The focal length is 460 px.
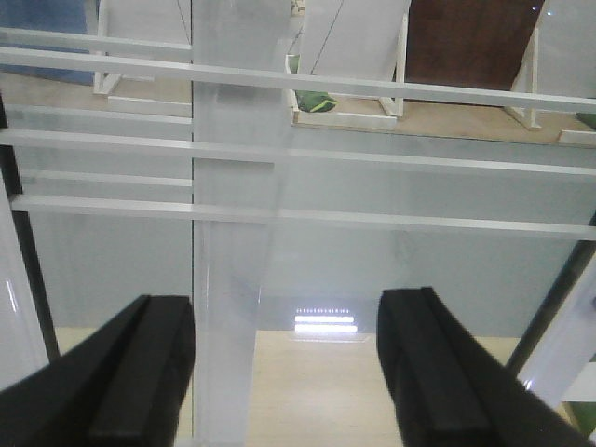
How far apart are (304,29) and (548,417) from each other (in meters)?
0.329

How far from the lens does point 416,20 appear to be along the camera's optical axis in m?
0.347

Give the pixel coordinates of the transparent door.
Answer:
(420, 167)

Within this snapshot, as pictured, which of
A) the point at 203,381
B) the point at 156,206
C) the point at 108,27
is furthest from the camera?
the point at 203,381

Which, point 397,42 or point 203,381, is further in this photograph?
point 203,381

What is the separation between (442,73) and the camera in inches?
14.58

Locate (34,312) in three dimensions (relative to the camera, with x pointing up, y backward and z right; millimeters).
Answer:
(-122, -517, -281)

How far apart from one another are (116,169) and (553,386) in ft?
2.053

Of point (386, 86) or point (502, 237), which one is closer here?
point (386, 86)

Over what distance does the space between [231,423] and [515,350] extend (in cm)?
38.3

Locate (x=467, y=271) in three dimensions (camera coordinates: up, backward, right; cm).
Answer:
(-7.4, -50.0, 19.4)

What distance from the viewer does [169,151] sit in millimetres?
398

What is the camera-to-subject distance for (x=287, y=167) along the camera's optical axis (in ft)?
1.347

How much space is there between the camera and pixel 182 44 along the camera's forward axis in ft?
1.153

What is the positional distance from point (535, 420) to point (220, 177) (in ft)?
1.182

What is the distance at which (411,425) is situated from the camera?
0.086 m

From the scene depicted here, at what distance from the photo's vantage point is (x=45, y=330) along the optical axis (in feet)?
1.749

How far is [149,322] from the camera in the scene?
0.334 ft
